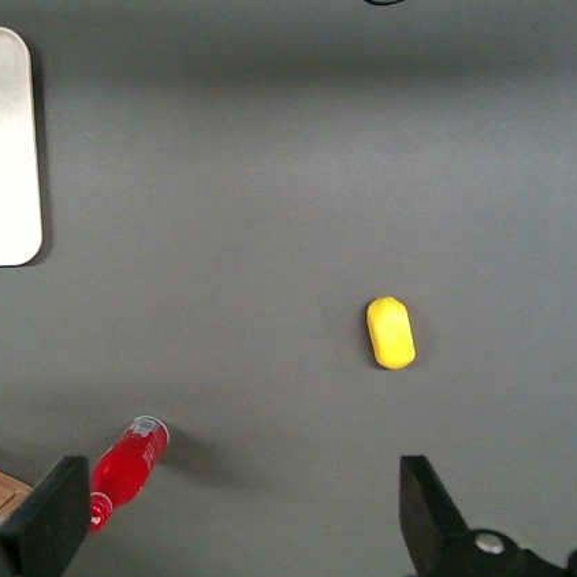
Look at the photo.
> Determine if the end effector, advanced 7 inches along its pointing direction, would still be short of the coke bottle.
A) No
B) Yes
B
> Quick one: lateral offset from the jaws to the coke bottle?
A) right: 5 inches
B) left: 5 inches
B
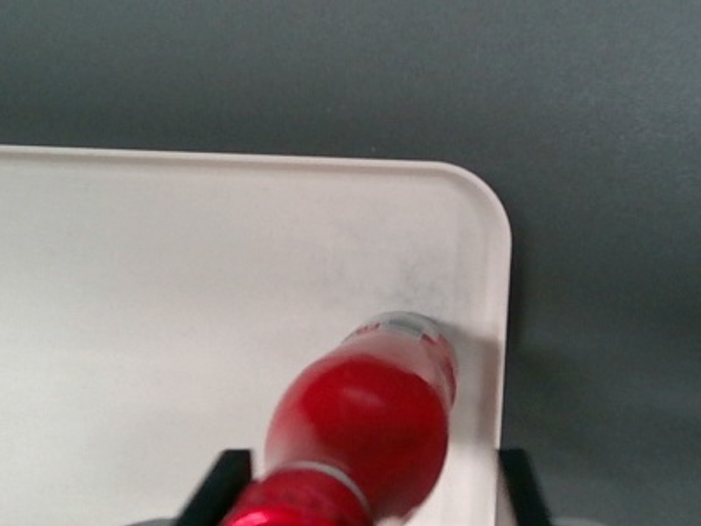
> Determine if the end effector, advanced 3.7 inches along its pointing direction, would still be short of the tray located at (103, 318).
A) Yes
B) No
A
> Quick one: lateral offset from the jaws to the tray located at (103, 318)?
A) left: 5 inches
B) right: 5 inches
A
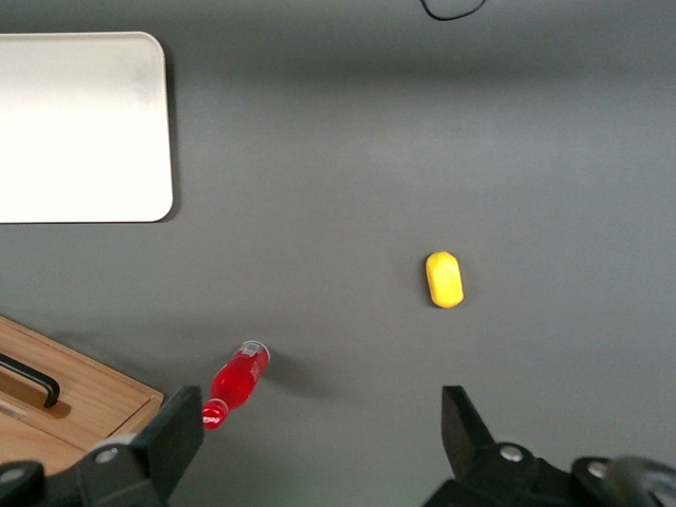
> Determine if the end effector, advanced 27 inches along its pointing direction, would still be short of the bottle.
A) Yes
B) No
B
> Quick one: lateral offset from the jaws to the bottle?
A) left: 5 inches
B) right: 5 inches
A
